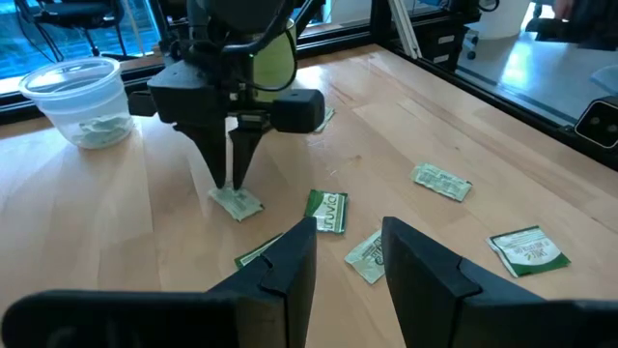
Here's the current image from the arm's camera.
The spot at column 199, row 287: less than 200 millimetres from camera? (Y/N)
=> N.
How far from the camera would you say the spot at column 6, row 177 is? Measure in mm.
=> It's roughly 365 millimetres from the lens.
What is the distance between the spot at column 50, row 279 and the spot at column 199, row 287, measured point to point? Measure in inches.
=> About 5.1 inches.
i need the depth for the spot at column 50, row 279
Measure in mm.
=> About 262 millimetres from the camera.
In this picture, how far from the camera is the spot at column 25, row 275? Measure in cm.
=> Somewhere near 26.6 centimetres.
